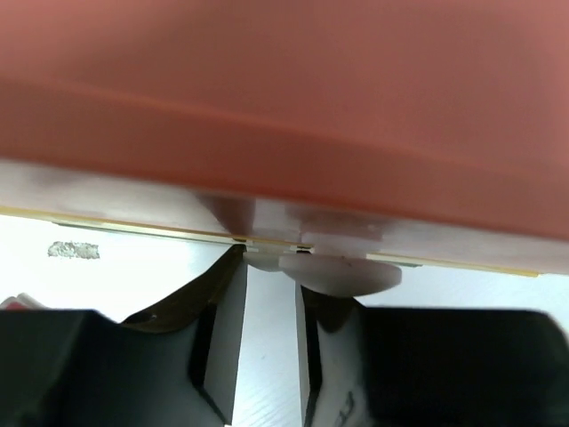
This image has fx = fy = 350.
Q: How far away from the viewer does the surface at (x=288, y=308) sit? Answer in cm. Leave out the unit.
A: 24.5
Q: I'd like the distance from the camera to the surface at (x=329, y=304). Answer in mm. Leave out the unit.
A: 90
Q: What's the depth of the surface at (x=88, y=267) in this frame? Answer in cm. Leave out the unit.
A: 22.1
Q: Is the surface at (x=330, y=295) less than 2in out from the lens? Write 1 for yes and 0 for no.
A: 0
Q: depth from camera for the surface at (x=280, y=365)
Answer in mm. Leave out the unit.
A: 239
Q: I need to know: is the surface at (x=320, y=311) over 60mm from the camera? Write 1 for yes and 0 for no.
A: 1
